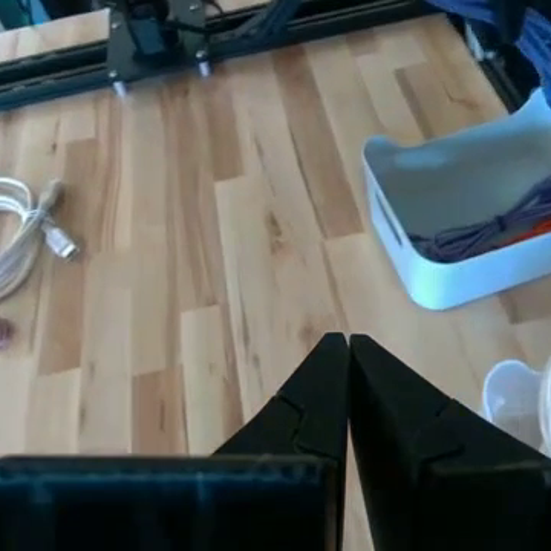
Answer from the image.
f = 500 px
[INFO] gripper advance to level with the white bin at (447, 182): 37 cm
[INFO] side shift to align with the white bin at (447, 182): 12 cm right
